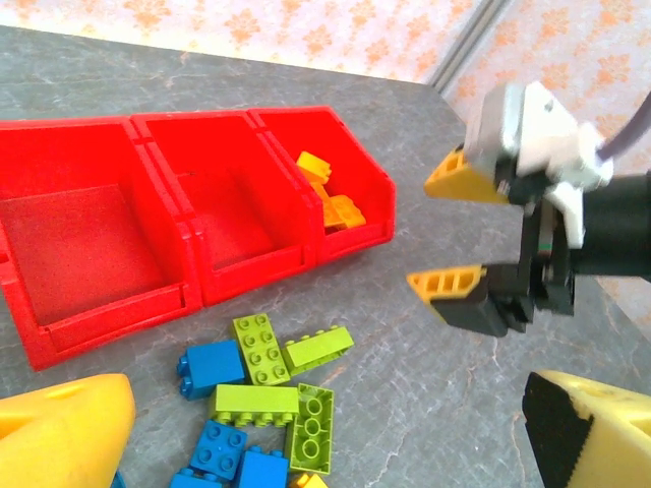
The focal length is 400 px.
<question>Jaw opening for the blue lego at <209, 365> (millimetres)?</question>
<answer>33mm</answer>
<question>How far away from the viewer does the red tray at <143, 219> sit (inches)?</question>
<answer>14.4in</answer>
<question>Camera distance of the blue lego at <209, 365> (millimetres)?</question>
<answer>299mm</answer>
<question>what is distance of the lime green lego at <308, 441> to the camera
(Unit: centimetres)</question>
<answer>30.7cm</answer>
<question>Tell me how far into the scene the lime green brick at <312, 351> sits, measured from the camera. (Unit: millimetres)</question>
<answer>341mm</answer>
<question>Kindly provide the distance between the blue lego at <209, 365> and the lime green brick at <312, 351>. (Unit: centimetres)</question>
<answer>8.8cm</answer>
